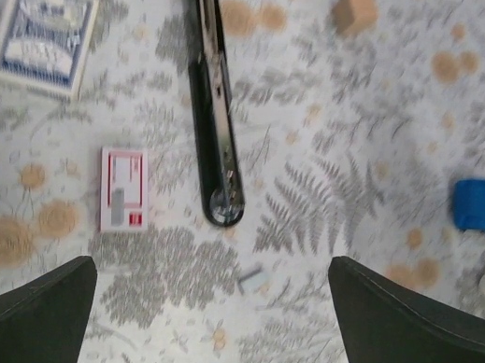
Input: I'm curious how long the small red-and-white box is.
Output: approximately 66 millimeters
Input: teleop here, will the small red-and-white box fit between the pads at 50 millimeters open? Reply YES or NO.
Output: YES
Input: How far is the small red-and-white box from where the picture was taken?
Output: approximately 322 millimeters
